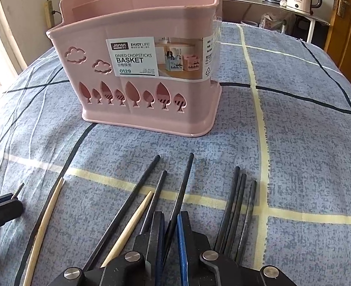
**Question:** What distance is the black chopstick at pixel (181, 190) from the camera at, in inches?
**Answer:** 5.4 inches

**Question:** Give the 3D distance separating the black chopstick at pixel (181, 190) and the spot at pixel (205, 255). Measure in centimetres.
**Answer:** 6.9 centimetres

